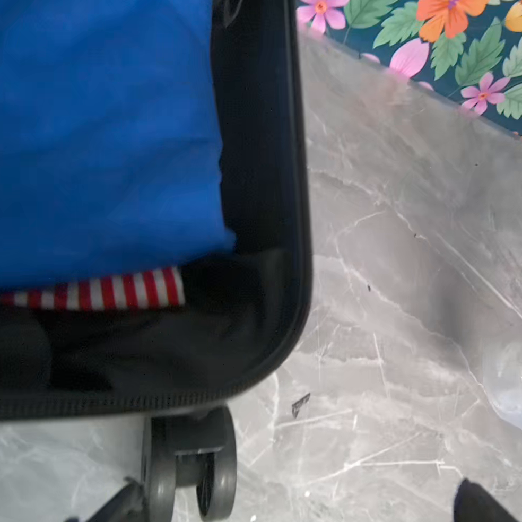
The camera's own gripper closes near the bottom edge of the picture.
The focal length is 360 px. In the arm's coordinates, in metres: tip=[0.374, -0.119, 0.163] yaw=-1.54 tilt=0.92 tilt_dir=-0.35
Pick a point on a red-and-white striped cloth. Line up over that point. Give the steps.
Red-and-white striped cloth: pixel (103, 295)
Going straight down, the gripper lands at: (217, 482)
Gap right in the picture ≈ -0.061 m
Gap up in the picture ≈ 0.076 m
Picture right, in the arm's axes = (cos(yaw), sin(yaw)) = (cos(-1.54), sin(-1.54)) = (0.031, -1.000)
Picture up, in the arm's axes = (-sin(yaw), cos(yaw)) = (1.000, 0.031)
Move = gap right × picture right + gap up × picture up = -0.061 × (0.031, -1.000) + 0.076 × (1.000, 0.031) = (0.074, 0.063) m
Goal = tip + move = (0.374, -0.119) + (0.074, 0.063) = (0.448, -0.056) m
Length of the move = √(0.074² + 0.063²) = 0.097 m
Lined up before the move (within 0.02 m)? 0.097 ≥ 0.02, so no
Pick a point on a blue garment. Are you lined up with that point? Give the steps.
Blue garment: pixel (9, 119)
Going straight down, the gripper lands at: (217, 482)
Gap right in the picture ≈ -0.112 m
Gap up in the picture ≈ 0.148 m
Picture right, in the arm's axes = (cos(yaw), sin(yaw)) = (cos(-1.54), sin(-1.54)) = (0.031, -1.000)
Picture up, in the arm's axes = (-sin(yaw), cos(yaw)) = (1.000, 0.031)
Move = gap right × picture right + gap up × picture up = -0.112 × (0.031, -1.000) + 0.148 × (1.000, 0.031) = (0.145, 0.117) m
Goal = tip + move = (0.374, -0.119) + (0.145, 0.117) = (0.519, -0.002) m
Length of the move = √(0.145² + 0.117²) = 0.186 m
Lined up (within 0.02 m)? 0.186 ≥ 0.02, so no
